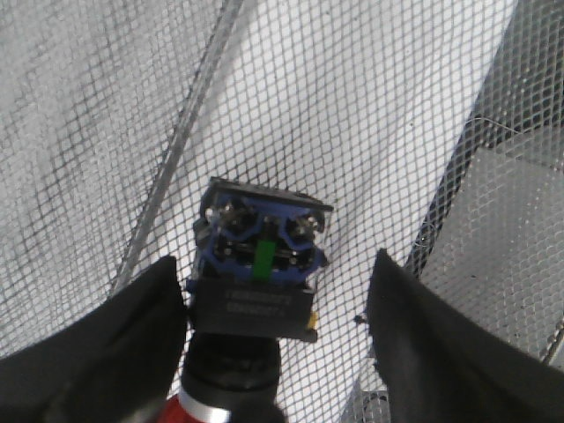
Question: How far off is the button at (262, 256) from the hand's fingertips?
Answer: about 17 mm

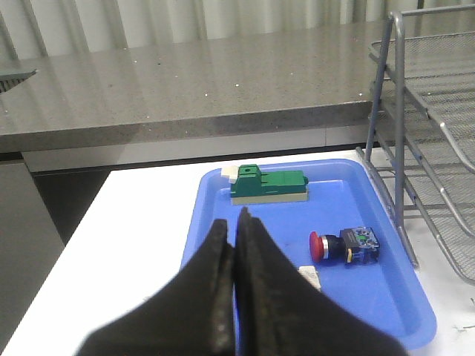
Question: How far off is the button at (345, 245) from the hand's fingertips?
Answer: about 343 mm

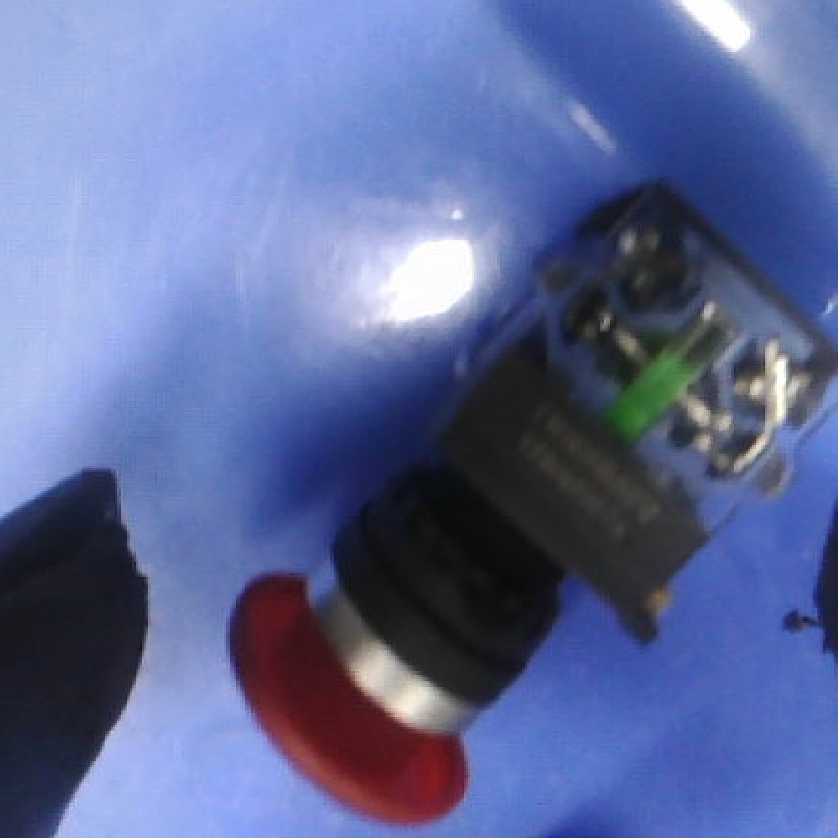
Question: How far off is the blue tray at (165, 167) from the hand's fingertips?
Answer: about 71 mm

